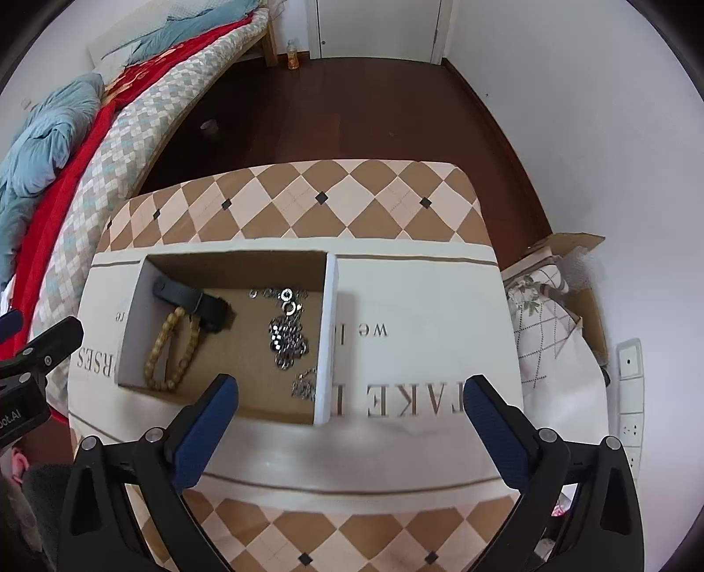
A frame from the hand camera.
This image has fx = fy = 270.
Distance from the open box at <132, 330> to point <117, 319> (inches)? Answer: 4.8 inches
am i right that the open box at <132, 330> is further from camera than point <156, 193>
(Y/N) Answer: N
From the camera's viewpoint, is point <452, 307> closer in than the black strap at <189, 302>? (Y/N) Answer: N
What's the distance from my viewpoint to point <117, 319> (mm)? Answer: 247 millimetres
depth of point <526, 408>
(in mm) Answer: 468 millimetres
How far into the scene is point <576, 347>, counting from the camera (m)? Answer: 0.474 metres
